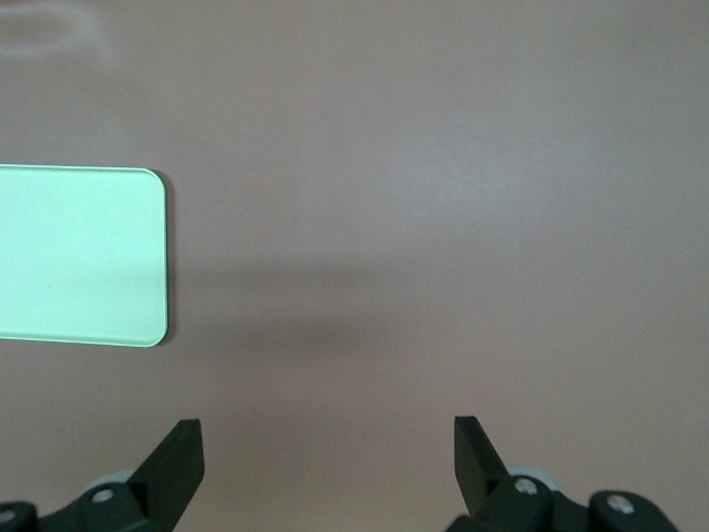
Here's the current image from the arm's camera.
Query: The point at (x=670, y=222) closer than 30 centimeters to the lens? Answer yes or no.
Result: No.
Query: The point at (x=302, y=79) closer than 30 centimeters to the lens? Answer yes or no.
Result: No.
Query: The point at (x=648, y=339) closer than 27 centimeters to the lens? Answer yes or no.
Result: No.
Query: The point at (x=283, y=125) closer than 100 centimeters to the lens? Answer yes or no.
Result: Yes.
Query: The point at (x=463, y=392) closer than 100 centimeters to the lens? Answer yes or no.
Result: Yes.
Query: The point at (x=571, y=258) closer than 100 centimeters to the lens? Answer yes or no.
Result: Yes.
Query: Is the camera more than 80 centimeters away from the point at (x=618, y=149)? Answer yes or no.
Result: No.
Query: How much distance lies between the point at (x=302, y=79) and the point at (x=571, y=258), point to point?
Result: Approximately 44.4 centimeters.
